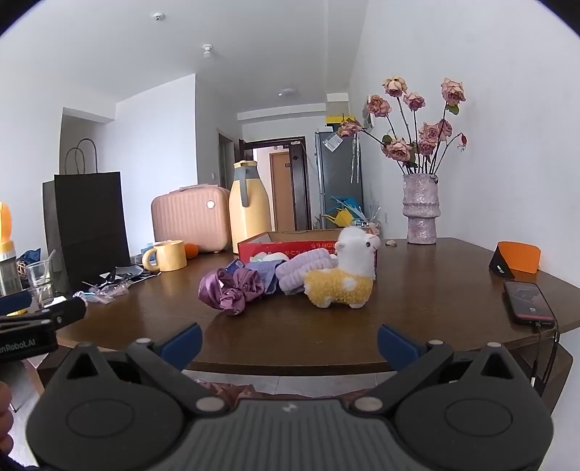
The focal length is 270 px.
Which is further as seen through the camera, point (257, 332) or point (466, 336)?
point (257, 332)

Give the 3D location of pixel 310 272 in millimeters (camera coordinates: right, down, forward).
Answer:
(30, 20, 420)

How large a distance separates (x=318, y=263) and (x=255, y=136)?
5049mm

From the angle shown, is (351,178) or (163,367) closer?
(163,367)

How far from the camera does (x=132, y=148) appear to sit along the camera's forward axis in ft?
9.791

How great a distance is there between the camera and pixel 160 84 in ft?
9.072

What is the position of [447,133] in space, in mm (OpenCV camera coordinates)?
(502, -406, 687)

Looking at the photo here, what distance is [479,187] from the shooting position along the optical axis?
730 mm

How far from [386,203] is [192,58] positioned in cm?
268.1

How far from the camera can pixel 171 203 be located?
91.2 centimetres

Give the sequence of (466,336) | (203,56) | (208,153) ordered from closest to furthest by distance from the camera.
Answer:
(466,336) < (203,56) < (208,153)

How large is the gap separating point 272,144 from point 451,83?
15.498ft

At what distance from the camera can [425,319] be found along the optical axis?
33.5cm

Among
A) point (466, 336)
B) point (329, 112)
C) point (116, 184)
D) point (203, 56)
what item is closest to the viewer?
point (466, 336)

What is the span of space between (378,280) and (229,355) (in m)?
0.343

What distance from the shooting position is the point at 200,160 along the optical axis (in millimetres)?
3113

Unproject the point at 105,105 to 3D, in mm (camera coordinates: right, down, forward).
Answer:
(-2608, -2181, 2659)

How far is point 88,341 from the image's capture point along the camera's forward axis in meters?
0.312

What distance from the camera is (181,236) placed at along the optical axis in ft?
3.074

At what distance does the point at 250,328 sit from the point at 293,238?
1.621ft

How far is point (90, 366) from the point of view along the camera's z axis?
71 mm

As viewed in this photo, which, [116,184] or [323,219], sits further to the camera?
[323,219]

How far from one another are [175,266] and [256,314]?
1.466 ft
